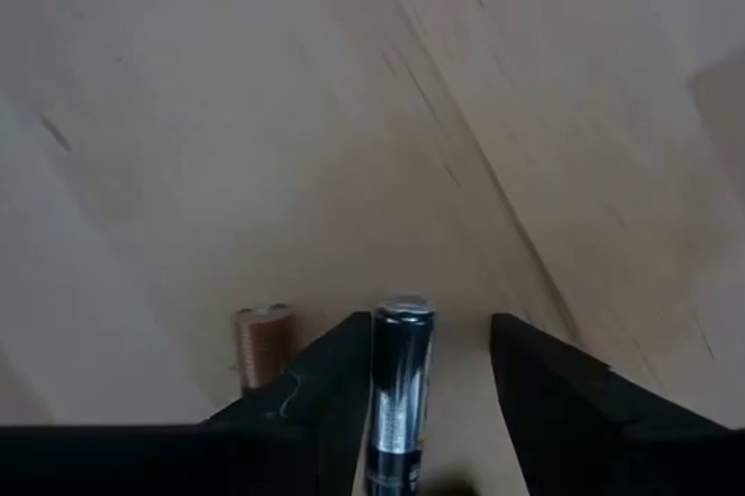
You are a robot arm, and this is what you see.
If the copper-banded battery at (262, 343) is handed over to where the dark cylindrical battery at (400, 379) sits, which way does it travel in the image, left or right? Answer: right
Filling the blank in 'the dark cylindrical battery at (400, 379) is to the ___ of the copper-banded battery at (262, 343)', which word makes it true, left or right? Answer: right
